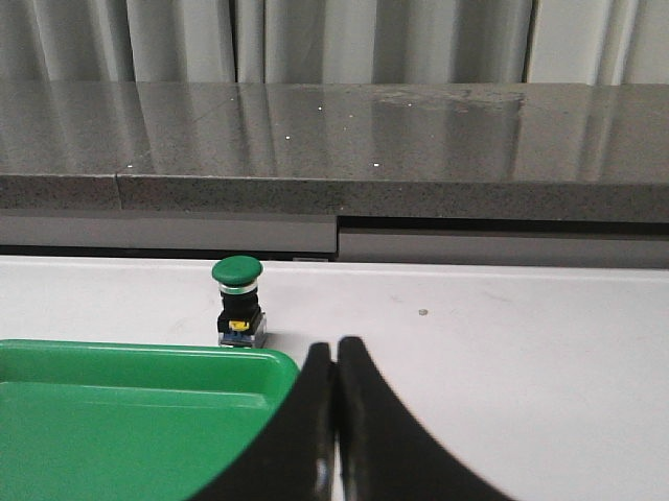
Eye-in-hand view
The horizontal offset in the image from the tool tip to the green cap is 8 cm left.
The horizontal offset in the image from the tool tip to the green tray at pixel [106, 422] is 16 cm left.
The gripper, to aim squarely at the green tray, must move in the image down.
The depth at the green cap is 39 cm.
